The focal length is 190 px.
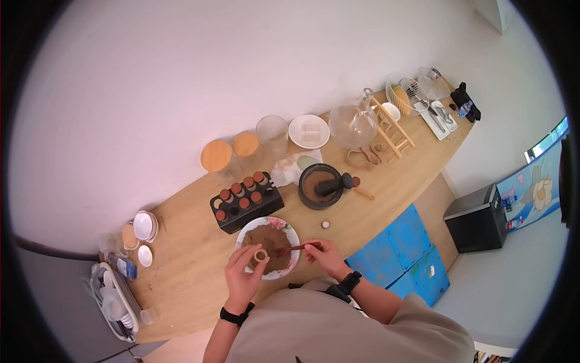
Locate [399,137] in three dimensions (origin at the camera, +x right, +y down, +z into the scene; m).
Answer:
(0.465, -0.185, 0.679)

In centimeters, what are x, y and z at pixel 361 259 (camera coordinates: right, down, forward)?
(45.8, 51.1, 106.7)

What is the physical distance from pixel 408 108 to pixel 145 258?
1.323 m

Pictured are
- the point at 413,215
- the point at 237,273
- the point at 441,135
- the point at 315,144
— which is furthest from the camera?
the point at 413,215

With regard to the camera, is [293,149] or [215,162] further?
[293,149]

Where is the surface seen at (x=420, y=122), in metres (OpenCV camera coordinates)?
(0.707, -0.321, 0.795)

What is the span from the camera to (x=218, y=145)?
519mm

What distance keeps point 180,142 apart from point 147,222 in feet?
1.056

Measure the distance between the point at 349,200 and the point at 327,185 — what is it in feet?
0.466

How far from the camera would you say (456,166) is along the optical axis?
4.113ft

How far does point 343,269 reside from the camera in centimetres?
41.9

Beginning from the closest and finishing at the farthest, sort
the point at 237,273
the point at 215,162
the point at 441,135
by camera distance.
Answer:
the point at 237,273 < the point at 215,162 < the point at 441,135

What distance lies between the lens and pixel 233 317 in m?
0.311

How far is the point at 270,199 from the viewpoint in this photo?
1.806ft

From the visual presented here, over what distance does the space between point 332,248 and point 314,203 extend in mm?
149

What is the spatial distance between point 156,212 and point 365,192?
828 mm

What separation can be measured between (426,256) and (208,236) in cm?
152.6

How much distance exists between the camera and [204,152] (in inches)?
19.96

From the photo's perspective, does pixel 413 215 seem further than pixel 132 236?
Yes

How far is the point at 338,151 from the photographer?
687 mm

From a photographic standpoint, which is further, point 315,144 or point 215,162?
point 315,144

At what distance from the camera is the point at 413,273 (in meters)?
1.074

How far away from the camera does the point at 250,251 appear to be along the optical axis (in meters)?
0.378
